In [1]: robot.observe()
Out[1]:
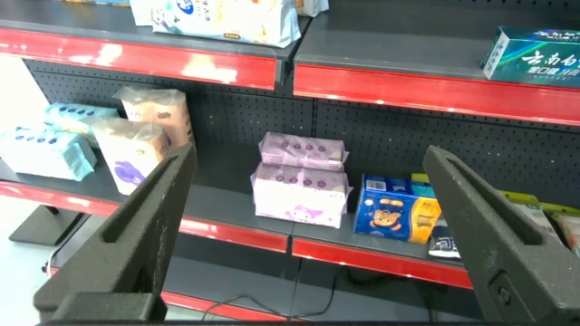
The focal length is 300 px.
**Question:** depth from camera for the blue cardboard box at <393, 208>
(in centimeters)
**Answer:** 60.4 cm

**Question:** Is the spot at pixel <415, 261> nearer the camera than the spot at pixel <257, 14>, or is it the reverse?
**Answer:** the spot at pixel <257, 14>

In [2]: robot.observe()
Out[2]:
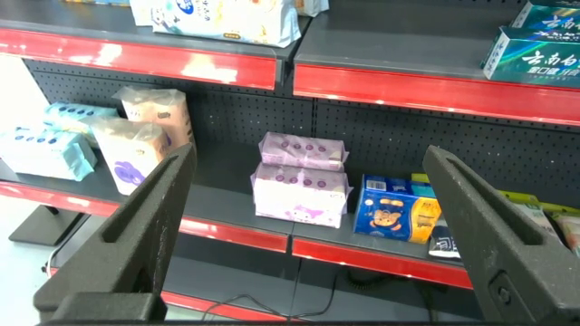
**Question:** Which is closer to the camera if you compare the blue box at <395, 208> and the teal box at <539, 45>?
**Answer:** the teal box

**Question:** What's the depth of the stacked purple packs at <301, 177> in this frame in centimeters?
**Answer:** 66.1 cm

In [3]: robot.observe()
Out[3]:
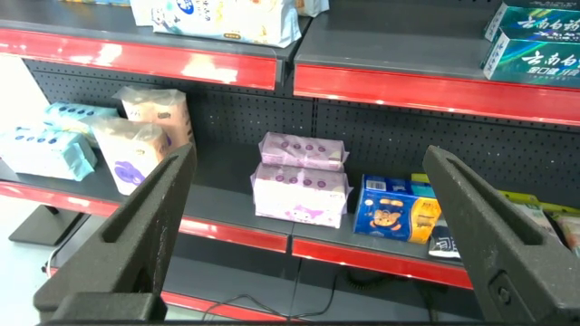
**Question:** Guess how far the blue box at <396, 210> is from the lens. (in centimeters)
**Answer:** 60.6 cm

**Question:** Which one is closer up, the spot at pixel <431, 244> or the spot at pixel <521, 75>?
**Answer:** the spot at pixel <521, 75>

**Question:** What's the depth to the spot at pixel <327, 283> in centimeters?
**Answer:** 93.3 cm

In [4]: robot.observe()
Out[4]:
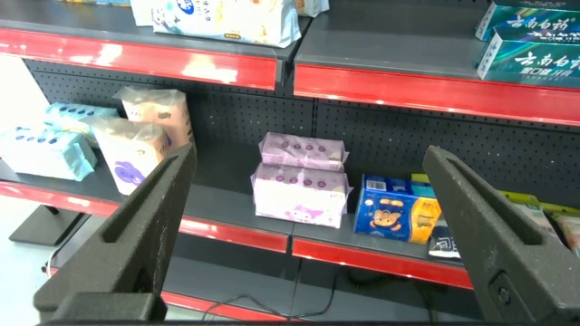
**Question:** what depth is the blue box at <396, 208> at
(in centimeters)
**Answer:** 60.3 cm

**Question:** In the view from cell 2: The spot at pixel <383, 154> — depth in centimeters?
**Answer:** 81.1 cm

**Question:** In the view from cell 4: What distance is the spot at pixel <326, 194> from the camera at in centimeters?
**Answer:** 63.1 cm

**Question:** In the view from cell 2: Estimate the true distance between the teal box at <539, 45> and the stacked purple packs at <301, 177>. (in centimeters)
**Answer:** 44.5 cm

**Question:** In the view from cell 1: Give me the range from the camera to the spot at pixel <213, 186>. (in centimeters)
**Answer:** 75.5 cm

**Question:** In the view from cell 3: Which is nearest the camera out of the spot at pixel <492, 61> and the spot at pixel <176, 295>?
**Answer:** the spot at pixel <492, 61>

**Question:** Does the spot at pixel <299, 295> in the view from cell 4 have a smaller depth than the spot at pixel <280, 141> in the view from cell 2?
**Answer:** no

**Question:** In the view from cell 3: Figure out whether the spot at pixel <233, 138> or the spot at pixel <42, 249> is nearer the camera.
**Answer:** the spot at pixel <233, 138>

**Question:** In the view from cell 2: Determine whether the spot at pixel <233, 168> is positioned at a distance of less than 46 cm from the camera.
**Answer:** no

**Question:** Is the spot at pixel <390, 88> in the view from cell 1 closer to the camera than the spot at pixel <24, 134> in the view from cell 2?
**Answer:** yes

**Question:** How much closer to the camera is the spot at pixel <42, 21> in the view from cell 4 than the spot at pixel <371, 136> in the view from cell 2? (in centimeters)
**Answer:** 32.4 cm

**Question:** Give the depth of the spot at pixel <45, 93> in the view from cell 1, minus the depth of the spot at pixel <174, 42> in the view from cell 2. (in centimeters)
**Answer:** 49.3 cm

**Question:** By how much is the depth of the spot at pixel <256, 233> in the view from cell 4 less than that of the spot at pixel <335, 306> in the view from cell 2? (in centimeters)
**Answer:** 22.9 cm

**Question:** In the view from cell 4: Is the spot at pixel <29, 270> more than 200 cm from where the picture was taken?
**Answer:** no

